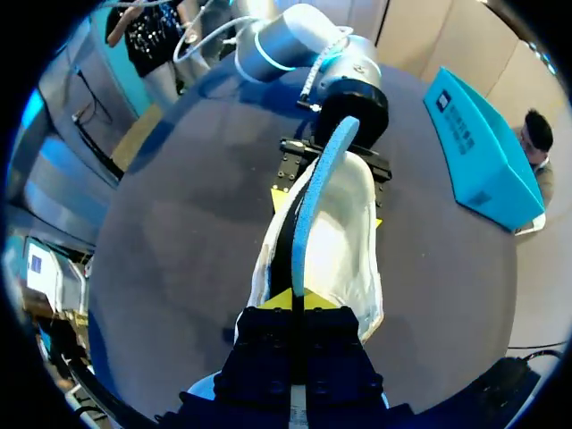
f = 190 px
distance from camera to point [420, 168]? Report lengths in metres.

About 0.282 m from the camera.

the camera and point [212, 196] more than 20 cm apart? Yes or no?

yes

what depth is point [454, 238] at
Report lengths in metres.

Depth: 0.239 m.

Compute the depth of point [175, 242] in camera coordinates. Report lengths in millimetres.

About 212 mm.

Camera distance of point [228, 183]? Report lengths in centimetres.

24.7 cm from the camera.

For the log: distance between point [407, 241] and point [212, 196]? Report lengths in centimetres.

Somewhere around 27.9 cm.

